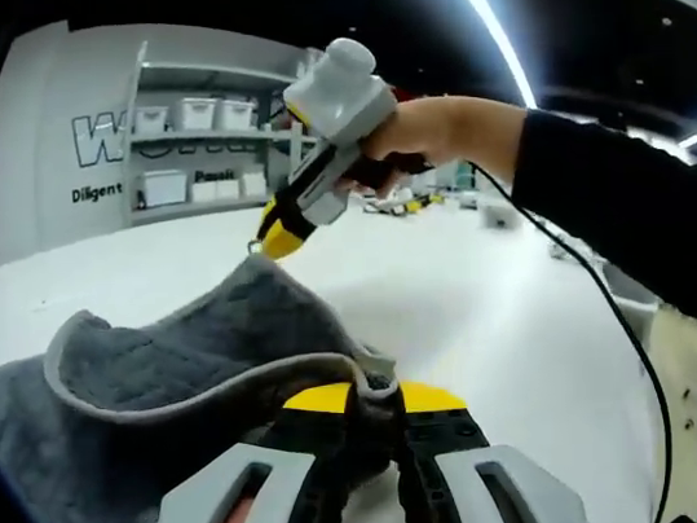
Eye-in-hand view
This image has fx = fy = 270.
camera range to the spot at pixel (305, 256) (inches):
17.9
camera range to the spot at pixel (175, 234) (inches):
24.6
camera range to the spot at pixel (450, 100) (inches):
7.8
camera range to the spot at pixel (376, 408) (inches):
3.9
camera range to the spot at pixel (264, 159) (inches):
109.7
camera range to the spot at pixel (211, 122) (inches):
67.4
